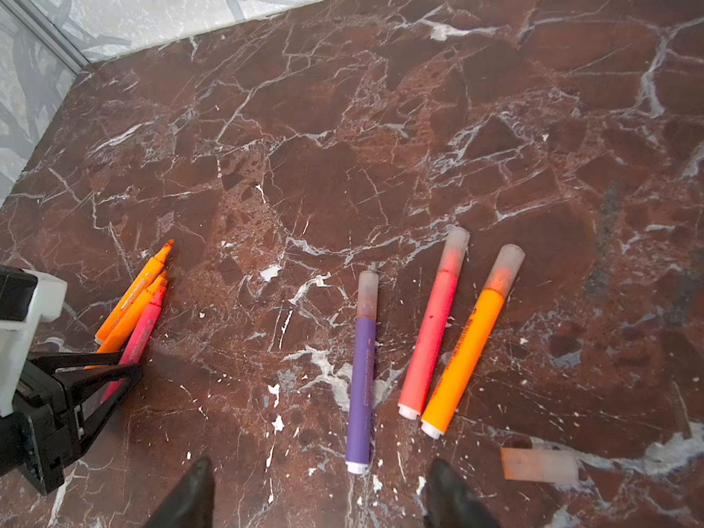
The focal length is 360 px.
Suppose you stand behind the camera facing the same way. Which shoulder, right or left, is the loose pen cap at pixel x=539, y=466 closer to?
Right
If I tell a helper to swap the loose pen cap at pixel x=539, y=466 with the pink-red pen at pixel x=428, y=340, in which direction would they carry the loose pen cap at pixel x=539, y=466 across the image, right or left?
Left
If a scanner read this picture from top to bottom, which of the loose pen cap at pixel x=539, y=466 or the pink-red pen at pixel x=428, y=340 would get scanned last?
The loose pen cap
